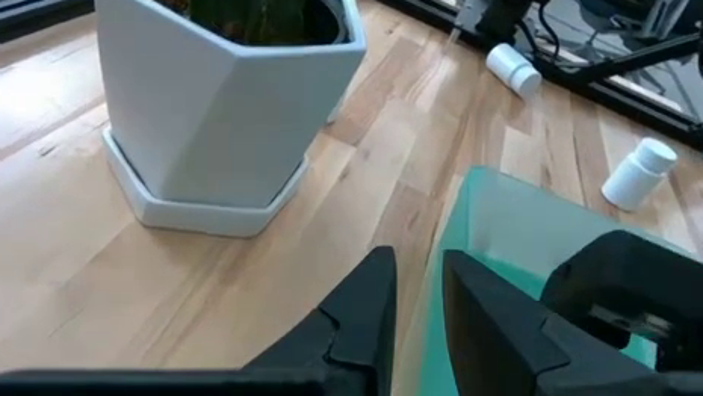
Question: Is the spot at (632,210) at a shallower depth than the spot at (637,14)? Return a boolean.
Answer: True

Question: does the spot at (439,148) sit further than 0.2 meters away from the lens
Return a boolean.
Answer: True

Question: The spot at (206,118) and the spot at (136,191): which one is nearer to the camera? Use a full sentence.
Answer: From the camera's viewpoint, the closer of the spot at (206,118) and the spot at (136,191) is the spot at (206,118).

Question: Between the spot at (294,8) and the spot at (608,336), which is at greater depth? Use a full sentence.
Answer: Out of the spot at (294,8) and the spot at (608,336), the one further from the camera is the spot at (294,8).

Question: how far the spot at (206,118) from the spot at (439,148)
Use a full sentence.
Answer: A string stretched from the spot at (206,118) to the spot at (439,148) would measure 0.279 meters.

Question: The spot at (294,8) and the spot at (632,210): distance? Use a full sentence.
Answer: The segment joining the spot at (294,8) and the spot at (632,210) has a length of 0.421 meters.

